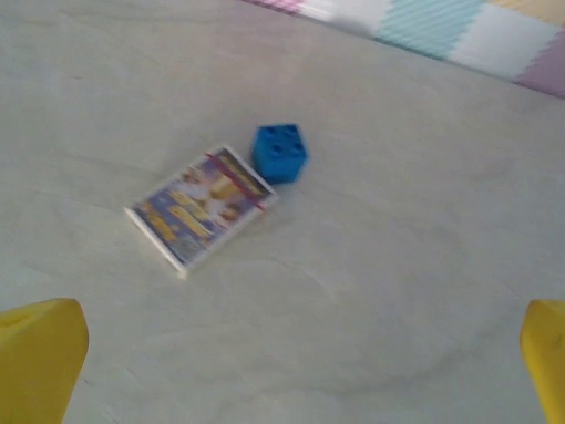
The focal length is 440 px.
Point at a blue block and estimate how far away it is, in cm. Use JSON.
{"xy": [280, 151], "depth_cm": 31.6}
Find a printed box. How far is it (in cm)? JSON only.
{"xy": [202, 205], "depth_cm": 30.0}
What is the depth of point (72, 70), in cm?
35.4
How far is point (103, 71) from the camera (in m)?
0.362
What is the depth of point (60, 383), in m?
0.085
